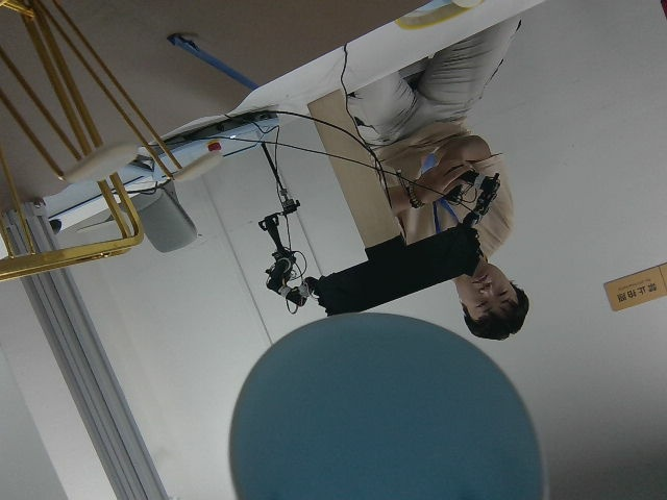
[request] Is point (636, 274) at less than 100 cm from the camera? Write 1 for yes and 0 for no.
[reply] 0
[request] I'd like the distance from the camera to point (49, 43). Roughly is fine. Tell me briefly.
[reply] That's 28 cm.
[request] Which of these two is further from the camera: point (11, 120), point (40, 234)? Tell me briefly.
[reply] The farther one is point (40, 234).
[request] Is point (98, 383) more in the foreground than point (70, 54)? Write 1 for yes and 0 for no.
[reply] 0
